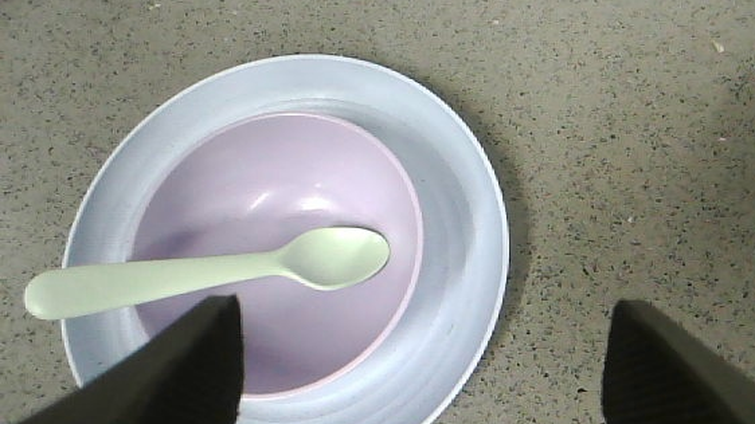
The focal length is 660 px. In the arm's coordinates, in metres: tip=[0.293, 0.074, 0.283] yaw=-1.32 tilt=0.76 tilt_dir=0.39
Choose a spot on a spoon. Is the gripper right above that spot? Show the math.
Spoon: at (336, 258)
Going straight down, the gripper lands at: (476, 403)
Gap right in the image ≈ -0.068 m
Gap up in the image ≈ 0.067 m
Image right, in the arm's axes = (cos(yaw), sin(yaw)) = (cos(-1.32), sin(-1.32)) = (0.248, -0.969)
Image up, in the arm's axes = (-sin(yaw), cos(yaw)) = (0.969, 0.248)
Move = gap right × image right + gap up × image up = -0.068 × (0.248, -0.969) + 0.067 × (0.969, 0.248) = (0.048, 0.083) m
Target = tip + move = (0.293, 0.074) + (0.048, 0.083) = (0.341, 0.157) m
Distance to move = √(0.048² + 0.083²) = 0.096 m
Lined up (within 0.02 m)? 0.096 ≥ 0.02, so no
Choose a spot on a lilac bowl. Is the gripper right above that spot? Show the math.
Lilac bowl: at (273, 177)
Going straight down, the gripper lands at: (476, 403)
Gap right in the image ≈ -0.105 m
Gap up in the image ≈ 0.111 m
Image right, in the arm's axes = (cos(yaw), sin(yaw)) = (cos(-1.32), sin(-1.32)) = (0.248, -0.969)
Image up, in the arm's axes = (-sin(yaw), cos(yaw)) = (0.969, 0.248)
Move = gap right × image right + gap up × image up = -0.105 × (0.248, -0.969) + 0.111 × (0.969, 0.248) = (0.082, 0.129) m
Target = tip + move = (0.293, 0.074) + (0.082, 0.129) = (0.375, 0.203) m
Distance to move = √(0.082² + 0.129²) = 0.153 m
Lined up (within 0.02 m)? 0.153 ≥ 0.02, so no
